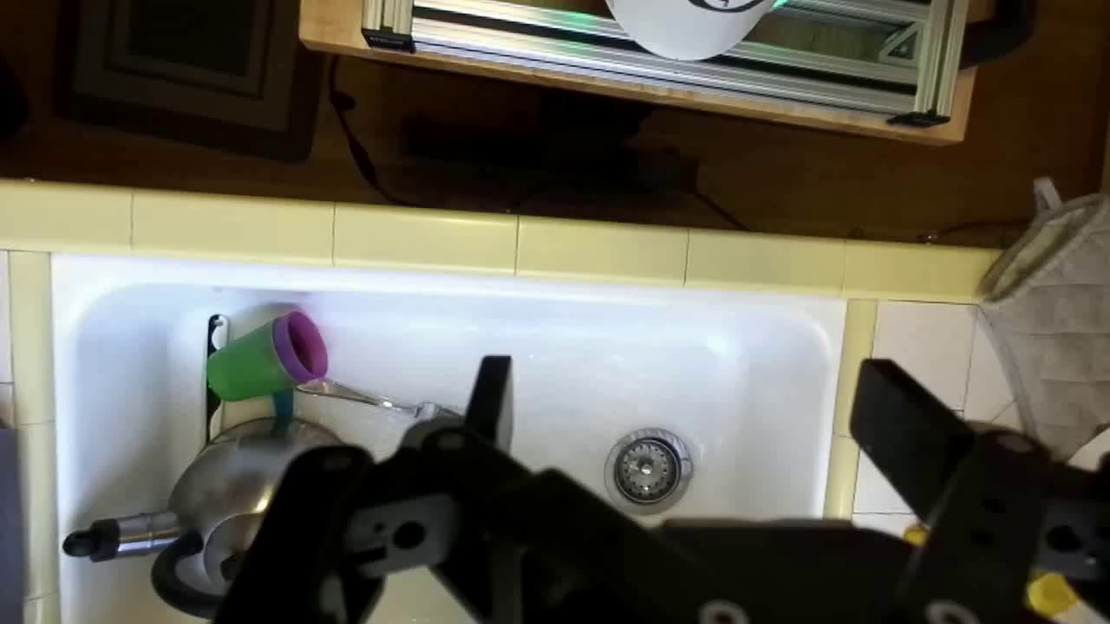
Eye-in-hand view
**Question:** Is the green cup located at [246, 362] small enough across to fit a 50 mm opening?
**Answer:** No.

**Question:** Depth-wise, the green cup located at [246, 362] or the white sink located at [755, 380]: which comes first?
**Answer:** The green cup.

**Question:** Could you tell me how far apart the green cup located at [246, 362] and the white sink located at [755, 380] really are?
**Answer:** 571 mm.

